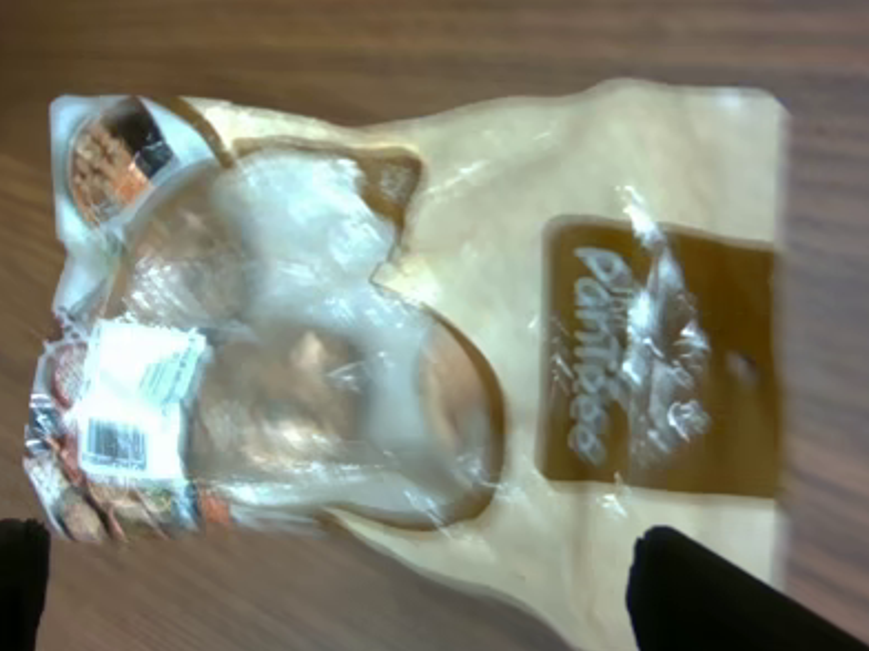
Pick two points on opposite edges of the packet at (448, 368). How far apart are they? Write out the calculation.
Actual size: about 22.6 cm
Endpoints: (41, 366), (775, 370)
Apparent size = sqrt((775 - 41)^2 + (370 - 366)^2) = 734 px
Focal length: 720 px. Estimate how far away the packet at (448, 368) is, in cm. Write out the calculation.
Distance = focal length * actual size / apparent size = 720 * 22.6 / 734 = 22.2 cm
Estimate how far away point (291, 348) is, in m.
0.231
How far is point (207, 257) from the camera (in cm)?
24.5
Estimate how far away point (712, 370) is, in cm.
20.0
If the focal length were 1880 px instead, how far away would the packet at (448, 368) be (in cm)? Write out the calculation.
Distance = focal length * actual size / apparent size = 1880 * 22.6 / 734 = 57.9 cm
